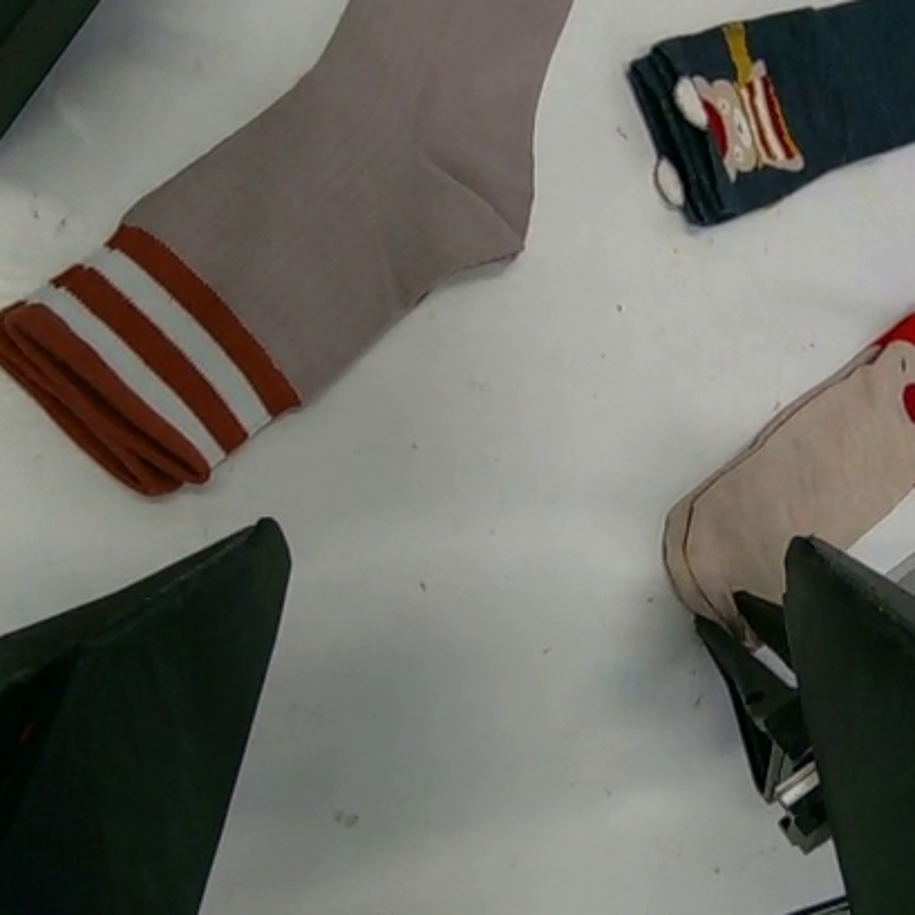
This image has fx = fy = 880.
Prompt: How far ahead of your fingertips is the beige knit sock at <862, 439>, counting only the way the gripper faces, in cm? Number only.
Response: 20.7

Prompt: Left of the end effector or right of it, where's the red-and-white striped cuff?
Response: left

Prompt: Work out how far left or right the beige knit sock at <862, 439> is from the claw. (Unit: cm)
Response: right by 15.4

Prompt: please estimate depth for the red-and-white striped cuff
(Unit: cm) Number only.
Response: 25.9

